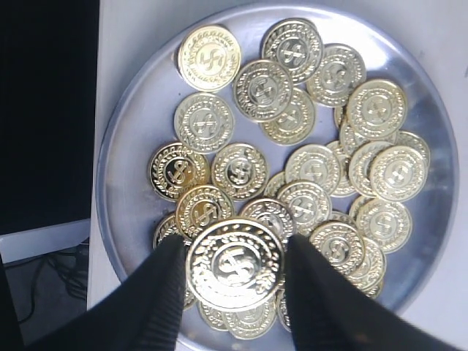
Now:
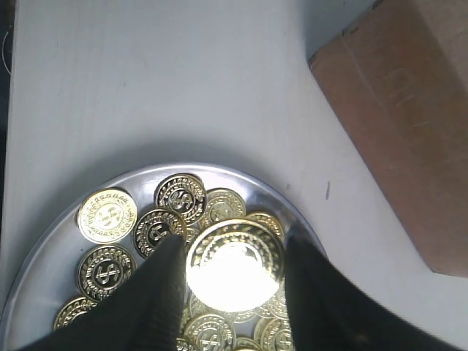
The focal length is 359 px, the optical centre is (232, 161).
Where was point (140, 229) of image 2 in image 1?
[241, 80]
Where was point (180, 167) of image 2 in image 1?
[296, 9]
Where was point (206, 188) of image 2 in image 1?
[324, 41]
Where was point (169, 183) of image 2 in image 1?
[281, 28]
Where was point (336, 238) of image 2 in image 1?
[465, 125]
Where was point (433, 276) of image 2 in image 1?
out of view
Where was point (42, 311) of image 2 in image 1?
[138, 150]
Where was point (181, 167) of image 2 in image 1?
[298, 9]
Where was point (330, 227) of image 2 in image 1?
[461, 111]
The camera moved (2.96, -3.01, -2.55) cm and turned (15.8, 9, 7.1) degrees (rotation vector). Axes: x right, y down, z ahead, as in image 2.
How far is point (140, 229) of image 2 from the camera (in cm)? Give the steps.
Match in image 1: (241, 80)
Lens distortion: small
Corrected for the turn = (241, 80) rotated by (-15.8, -9, -7.1) degrees = (181, 183)
Parallax in y = 183 - 229 = -46 px
Pixels from centre = 183 - 161 = 22 px
Depth = (focal length * move down - pixels from centre * move ahead) / parallax = (359 * (-3.01) - 22 * (-2.55)) / (-46) = (-1080.59 - (-56.1)) / (-46) = -1024.49 / (-46) = 22.3 cm
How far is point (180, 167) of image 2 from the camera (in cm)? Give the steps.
Match in image 1: (296, 9)
Lens distortion: small
Corrected for the turn = (296, 9) rotated by (-15.8, -9, -7.1) degrees = (224, 114)
Parallax in y = 114 - 167 = -53 px
Pixels from centre = 114 - 161 = -47 px
Depth = (focal length * move down - pixels from centre * move ahead) / parallax = (359 * (-3.01) - (-47) * (-2.55)) / (-53) = (-1080.59 - 119.85) / (-53) = -1200.44 / (-53) = 22.6 cm
